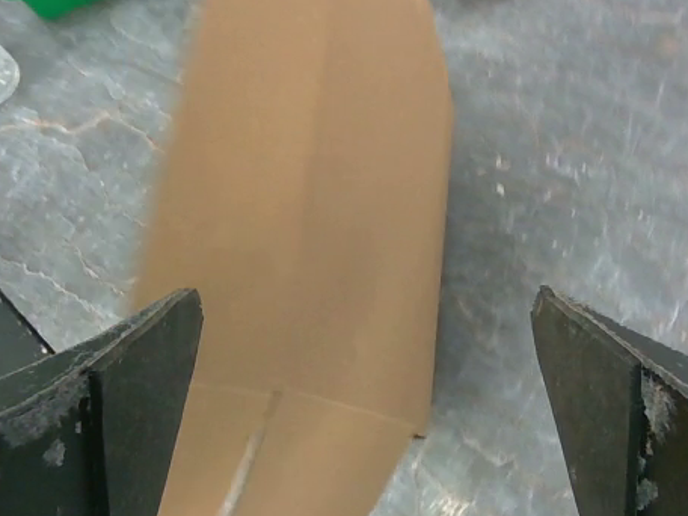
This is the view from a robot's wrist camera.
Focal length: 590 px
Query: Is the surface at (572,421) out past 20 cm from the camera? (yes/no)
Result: no
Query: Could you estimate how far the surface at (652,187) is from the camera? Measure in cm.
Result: approximately 48.2 cm
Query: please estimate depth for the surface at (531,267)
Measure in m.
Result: approximately 0.476 m
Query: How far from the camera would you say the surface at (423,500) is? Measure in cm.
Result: approximately 44.0 cm
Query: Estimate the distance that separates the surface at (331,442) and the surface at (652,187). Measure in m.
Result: approximately 0.372 m
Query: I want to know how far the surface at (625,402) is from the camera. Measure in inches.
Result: approximately 3.8 in
